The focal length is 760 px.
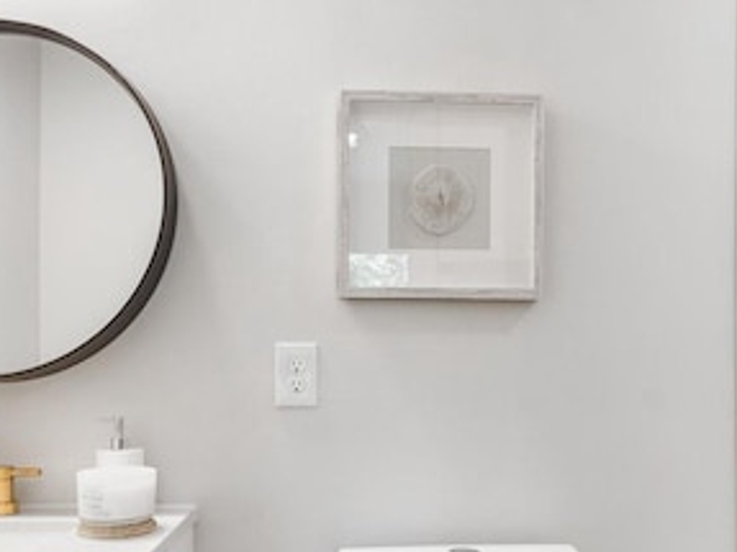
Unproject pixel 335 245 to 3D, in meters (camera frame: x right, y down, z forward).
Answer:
(-0.06, -0.05, 1.33)

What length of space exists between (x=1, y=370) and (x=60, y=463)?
183 mm

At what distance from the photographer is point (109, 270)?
1278 millimetres

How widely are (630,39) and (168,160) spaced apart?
0.83 metres

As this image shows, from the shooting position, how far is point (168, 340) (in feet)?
4.27

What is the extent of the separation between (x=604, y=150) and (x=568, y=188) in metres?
0.09

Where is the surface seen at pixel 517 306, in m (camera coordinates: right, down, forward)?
(0.26, 0.06, 1.33)

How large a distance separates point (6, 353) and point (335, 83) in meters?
0.72

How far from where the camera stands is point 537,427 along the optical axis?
131 cm

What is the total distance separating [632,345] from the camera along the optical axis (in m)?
1.34

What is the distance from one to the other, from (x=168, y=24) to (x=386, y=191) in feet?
1.54

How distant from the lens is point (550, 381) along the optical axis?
132 cm

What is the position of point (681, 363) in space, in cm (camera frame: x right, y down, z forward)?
(55, 16, 134)

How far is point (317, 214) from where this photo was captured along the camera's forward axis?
1.34 metres

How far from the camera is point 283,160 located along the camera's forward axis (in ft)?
4.41

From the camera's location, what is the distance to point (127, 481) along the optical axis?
107 centimetres

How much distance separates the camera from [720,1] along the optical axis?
4.63 ft

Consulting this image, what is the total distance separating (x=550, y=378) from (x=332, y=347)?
1.26 feet
